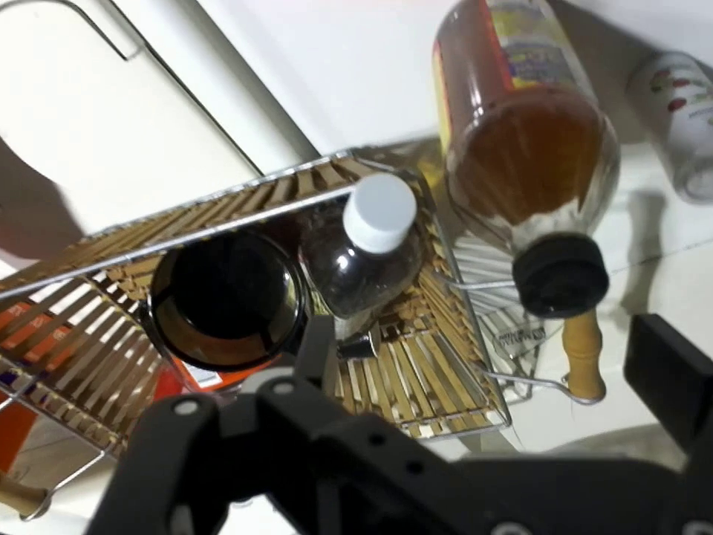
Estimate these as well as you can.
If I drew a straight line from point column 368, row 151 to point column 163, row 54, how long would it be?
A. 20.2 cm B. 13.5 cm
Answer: B.
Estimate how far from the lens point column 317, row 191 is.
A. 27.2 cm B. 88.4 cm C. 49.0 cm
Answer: A.
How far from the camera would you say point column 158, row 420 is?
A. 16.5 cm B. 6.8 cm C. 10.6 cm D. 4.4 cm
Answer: C.
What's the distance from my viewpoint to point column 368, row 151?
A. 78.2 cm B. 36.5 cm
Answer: B.
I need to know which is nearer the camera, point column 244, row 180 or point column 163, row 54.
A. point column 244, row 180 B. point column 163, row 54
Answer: B.
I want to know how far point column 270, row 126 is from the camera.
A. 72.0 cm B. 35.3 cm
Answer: B.
